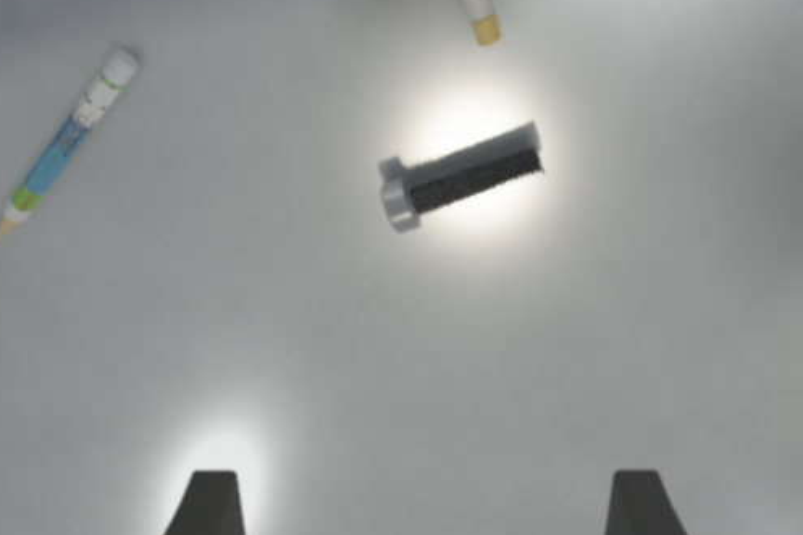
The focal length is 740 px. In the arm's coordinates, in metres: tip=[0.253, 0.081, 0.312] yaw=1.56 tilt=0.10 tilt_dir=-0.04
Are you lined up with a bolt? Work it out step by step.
Bolt: pixel (454, 188)
Spot straight below the gripper: (427, 122)
Gap right in the picture ~ 0.012 m
Gap up in the picture ~ -0.024 m
Picture right, in the arm's axes = (cos(yaw), sin(yaw)) = (cos(1.56), sin(1.56)) = (0.011, 1.000)
Picture up, in the arm's axes = (-sin(yaw), cos(yaw)) = (-1.000, 0.011)
Move = gap right * picture right + gap up * picture up = 0.012 * (0.011, 1.000) + (-0.024) * (-1.000, 0.011) = (0.024, 0.012) m
New position = tip + move = (0.253, 0.081) + (0.024, 0.012) = (0.277, 0.093) m
Length of the move = sqrt(0.024**2 + 0.012**2) = 0.027 m
Lined up (within 0.02 m)? 0.027 >= 0.02, so no
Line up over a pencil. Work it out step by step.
Pencil: pixel (67, 141)
Spot straight below the gripper: (427, 122)
Gap right in the picture ~ -0.161 m
Gap up in the picture ~ -0.005 m
Picture right, in the arm's axes = (cos(yaw), sin(yaw)) = (cos(1.56), sin(1.56)) = (0.011, 1.000)
Picture up, in the arm's axes = (-sin(yaw), cos(yaw)) = (-1.000, 0.011)
Move = gap right * picture right + gap up * picture up = -0.161 * (0.011, 1.000) + (-0.005) * (-1.000, 0.011) = (0.003, -0.161) m
New position = tip + move = (0.253, 0.081) + (0.003, -0.161) = (0.256, -0.080) m
Length of the move = sqrt(0.003**2 + (-0.161)**2) = 0.161 m
Lined up already (within 0.02 m)? 0.161 >= 0.02, so no
